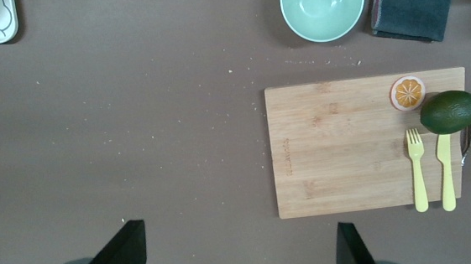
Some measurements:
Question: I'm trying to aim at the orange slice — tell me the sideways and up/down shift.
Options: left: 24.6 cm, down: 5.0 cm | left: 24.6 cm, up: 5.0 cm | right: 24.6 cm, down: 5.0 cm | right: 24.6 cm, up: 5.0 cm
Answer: right: 24.6 cm, up: 5.0 cm

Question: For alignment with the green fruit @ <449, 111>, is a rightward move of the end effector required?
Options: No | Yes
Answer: Yes

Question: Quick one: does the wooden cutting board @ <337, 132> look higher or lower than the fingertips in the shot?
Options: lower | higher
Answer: higher

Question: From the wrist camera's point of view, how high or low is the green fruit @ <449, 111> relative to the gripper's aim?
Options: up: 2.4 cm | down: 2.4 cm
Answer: up: 2.4 cm

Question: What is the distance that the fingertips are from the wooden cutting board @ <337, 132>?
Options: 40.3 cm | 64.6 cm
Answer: 40.3 cm

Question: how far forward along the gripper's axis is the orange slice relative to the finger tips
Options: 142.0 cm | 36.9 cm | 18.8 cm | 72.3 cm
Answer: 36.9 cm

